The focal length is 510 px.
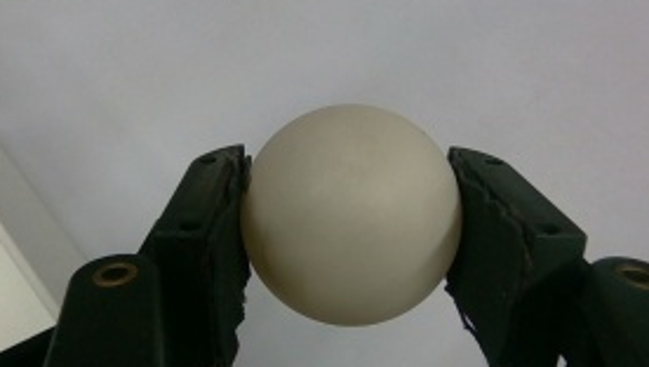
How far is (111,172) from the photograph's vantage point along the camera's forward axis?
0.257 meters

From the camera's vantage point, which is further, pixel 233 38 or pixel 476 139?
pixel 233 38

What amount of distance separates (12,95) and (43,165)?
51 millimetres

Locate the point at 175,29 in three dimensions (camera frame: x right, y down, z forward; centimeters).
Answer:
(-8.7, -8.9, 29.0)

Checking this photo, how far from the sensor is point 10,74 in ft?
0.917

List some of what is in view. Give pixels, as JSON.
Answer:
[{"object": "cream-white ball", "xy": [353, 210]}]

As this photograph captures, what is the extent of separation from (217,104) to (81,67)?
0.277 feet

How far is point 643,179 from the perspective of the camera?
25.5 cm

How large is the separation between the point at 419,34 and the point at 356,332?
166mm

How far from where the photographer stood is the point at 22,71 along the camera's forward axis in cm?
28.0

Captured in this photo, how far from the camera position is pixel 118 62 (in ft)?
0.925

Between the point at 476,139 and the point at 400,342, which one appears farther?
the point at 476,139

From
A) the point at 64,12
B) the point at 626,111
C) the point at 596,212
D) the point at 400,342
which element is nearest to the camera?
the point at 400,342

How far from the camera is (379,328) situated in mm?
229

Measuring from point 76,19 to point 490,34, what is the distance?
240 millimetres

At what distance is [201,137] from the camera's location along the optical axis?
0.264m

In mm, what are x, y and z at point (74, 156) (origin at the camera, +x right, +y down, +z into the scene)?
(-131, -14, 260)

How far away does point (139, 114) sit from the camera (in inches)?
10.61
